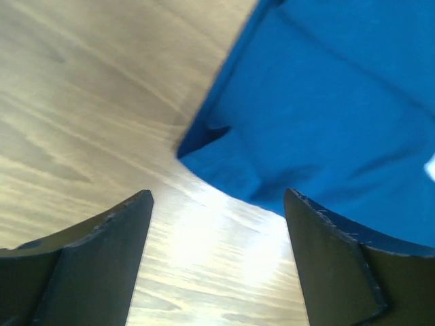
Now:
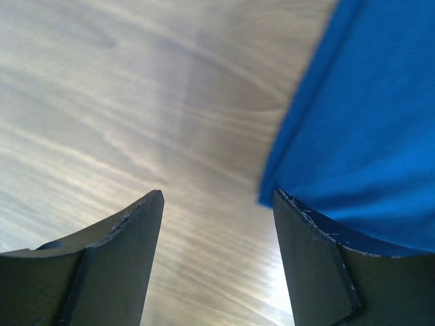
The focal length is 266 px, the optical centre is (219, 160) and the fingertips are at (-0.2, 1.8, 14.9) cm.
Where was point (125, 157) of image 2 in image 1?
[49, 156]
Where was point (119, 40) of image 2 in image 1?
[69, 59]
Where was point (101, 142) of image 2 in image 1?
[22, 141]
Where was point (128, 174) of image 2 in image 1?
[47, 174]
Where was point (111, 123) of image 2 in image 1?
[41, 125]
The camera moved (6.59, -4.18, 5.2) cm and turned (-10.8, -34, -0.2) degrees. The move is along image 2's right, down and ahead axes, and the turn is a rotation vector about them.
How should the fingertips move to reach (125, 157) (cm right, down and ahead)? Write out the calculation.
Match in image 1: (49, 156)
Lens distortion: small
Without the rotation = (49, 156) rotated by (10.8, 34, 0.2) degrees = (225, 108)
Disparity in x = 225 - 125 = 100 px
Pixels from centre = 225 - 219 = 6 px
Depth = (focal length * move right - pixels from centre * move ahead) / disparity = (266 * 6.59 - 6 * 5.2) / 100 = (1752.94 - 31.2) / 100 = 1721.74 / 100 = 17.2 cm
Right of the camera = (x - centre x) * depth / focal length = (125 - 219) * 17.2 / 266 = -6.1 cm
Down from the camera = (y - centre y) * depth / focal length = (157 - 160) * 17.2 / 266 = -0.2 cm
Offset = (right, down, depth) - fingertips = (-6.1, -0.2, 17.2) - (-0.2, 1.8, 14.9) = (-5.9, -2.0, 2.3) cm
Would the fingertips close on that exact spot? no
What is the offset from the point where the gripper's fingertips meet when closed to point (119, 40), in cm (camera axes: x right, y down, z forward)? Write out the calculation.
Match in image 1: (69, 59)
Lens distortion: small
Without the rotation = (69, 59) rotated by (10.8, 34, 0.2) degrees = (236, 14)
Disparity in x = 236 - 119 = 117 px
Pixels from centre = 236 - 219 = 17 px
Depth = (focal length * move right - pixels from centre * move ahead) / disparity = (266 * 6.59 - 17 * 5.2) / 117 = (1752.94 - 88.4) / 117 = 1664.54 / 117 = 14.2 cm
Right of the camera = (x - centre x) * depth / focal length = (119 - 219) * 14.2 / 266 = -5.3 cm
Down from the camera = (y - centre y) * depth / focal length = (40 - 160) * 14.2 / 266 = -6.4 cm
Offset = (right, down, depth) - fingertips = (-5.3, -6.4, 14.2) - (-0.2, 1.8, 14.9) = (-5.1, -8.2, -0.7) cm
Would the fingertips close on that exact spot? no
